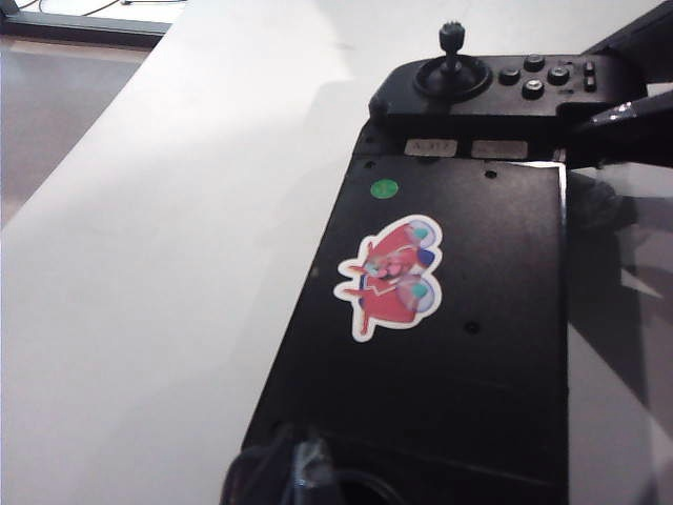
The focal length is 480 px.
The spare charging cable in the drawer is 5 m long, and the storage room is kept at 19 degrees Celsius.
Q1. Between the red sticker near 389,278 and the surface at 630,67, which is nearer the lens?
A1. the red sticker near 389,278

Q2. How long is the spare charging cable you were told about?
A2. The spare charging cable is 5 m long.

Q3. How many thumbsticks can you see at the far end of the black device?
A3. Just one.

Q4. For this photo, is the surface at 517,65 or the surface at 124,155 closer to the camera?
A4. the surface at 517,65

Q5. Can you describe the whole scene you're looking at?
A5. I see a flat black device lying on a pale tabletop, with a joystick and buttons on the section at its far end. There are stickers and labels on its body, and part of the floor shows beyond the table edge at the upper left. Dark parts reach in from the right and cast shadows on the table.

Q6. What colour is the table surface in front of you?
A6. White.

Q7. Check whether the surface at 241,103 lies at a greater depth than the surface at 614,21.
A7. no

